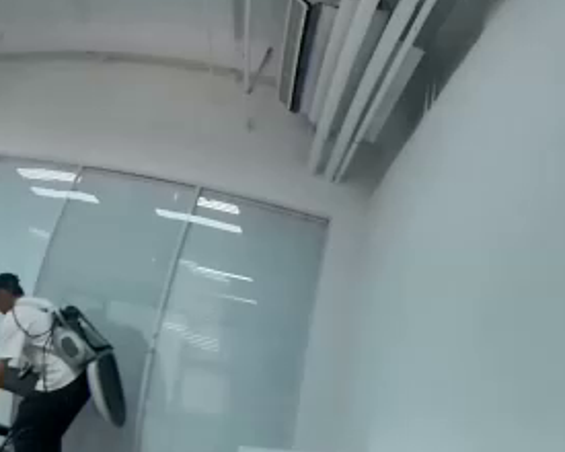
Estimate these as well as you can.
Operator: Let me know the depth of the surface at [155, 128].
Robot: about 2.88 m
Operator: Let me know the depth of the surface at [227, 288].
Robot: about 2.35 m
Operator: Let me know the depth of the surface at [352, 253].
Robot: about 2.47 m
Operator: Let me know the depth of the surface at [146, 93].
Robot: about 3.04 m
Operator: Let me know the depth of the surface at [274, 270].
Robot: about 2.42 m
